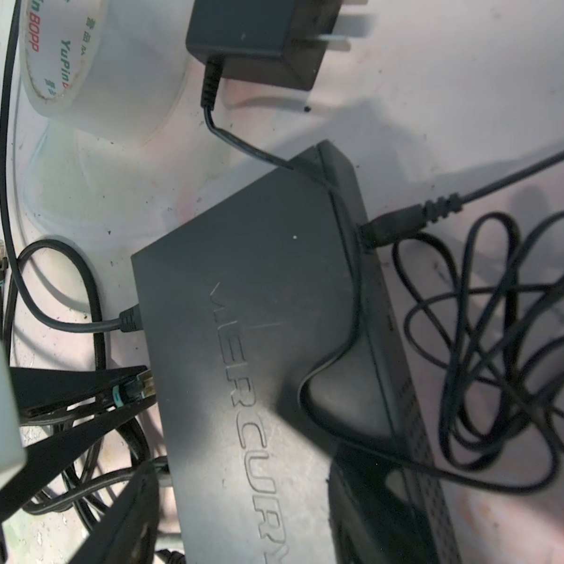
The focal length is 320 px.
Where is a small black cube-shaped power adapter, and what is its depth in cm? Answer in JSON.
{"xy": [257, 36], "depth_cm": 10.6}
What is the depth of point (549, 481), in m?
0.083
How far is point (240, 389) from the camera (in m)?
0.110
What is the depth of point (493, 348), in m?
0.084
